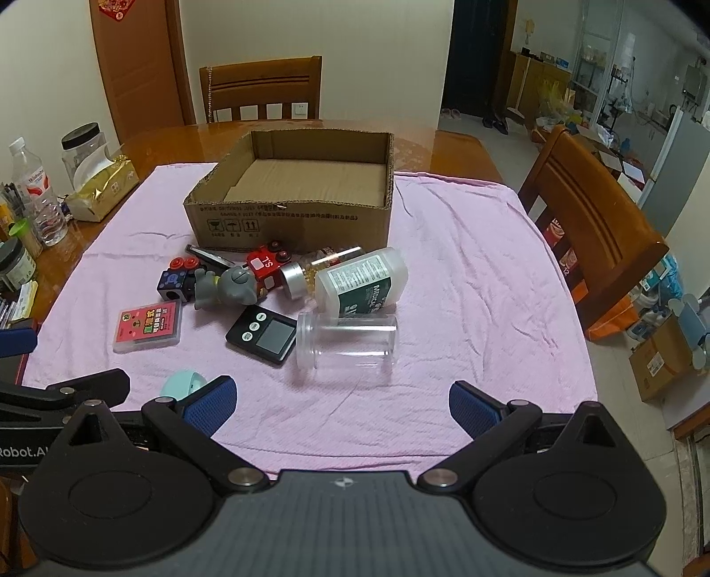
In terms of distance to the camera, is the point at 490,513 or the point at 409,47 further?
the point at 409,47

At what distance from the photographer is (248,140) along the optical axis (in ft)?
1.669

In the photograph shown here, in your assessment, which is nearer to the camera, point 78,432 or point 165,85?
point 78,432

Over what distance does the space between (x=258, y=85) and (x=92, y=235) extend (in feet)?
2.284

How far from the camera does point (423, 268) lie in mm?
398

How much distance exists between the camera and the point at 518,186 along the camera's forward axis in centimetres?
203.1

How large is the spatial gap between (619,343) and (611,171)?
206.1 centimetres

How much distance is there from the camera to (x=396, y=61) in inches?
65.62

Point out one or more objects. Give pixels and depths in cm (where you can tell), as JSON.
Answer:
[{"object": "pale blue egg-shaped case", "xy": [183, 385], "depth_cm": 27.0}, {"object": "white bottle", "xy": [366, 282], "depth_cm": 30.2}, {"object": "black timer", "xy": [262, 335], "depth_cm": 32.4}, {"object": "pink card box", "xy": [149, 331], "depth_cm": 31.8}, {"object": "clear jar", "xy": [349, 342]}, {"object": "grey toy", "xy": [226, 286], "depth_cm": 31.5}]

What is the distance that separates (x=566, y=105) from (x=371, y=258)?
3.919m

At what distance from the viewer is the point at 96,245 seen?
0.422 metres

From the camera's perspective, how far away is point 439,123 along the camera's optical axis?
8.868ft

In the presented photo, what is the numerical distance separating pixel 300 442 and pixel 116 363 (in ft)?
0.742

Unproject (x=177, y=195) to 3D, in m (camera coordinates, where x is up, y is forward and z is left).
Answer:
(0.189, 0.499, 0.290)

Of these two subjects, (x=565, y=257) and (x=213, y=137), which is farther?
(x=213, y=137)

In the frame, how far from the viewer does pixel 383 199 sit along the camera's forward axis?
0.455 m

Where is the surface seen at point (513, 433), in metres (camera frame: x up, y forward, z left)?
(-0.032, 0.071, -0.042)

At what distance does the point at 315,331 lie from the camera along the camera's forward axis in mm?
290
